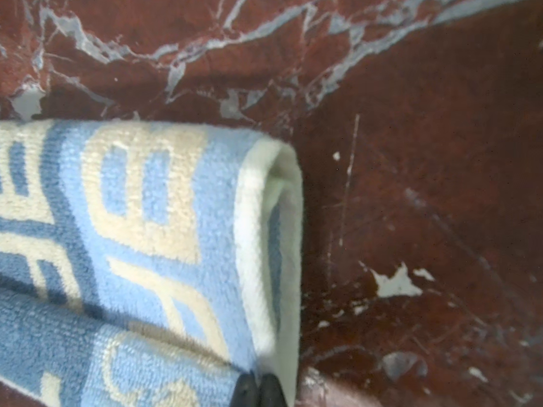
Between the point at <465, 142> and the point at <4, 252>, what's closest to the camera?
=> the point at <465, 142>
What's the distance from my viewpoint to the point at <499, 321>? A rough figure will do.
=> 0.09 m
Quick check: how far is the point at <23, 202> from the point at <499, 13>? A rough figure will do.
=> 0.15 m
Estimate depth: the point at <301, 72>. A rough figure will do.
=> 0.09 m
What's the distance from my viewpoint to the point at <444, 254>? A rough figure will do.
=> 0.09 m
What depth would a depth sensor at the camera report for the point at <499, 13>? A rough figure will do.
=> 0.08 m
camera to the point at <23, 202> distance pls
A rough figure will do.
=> 0.11 m
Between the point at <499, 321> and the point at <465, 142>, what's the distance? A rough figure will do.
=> 0.04 m
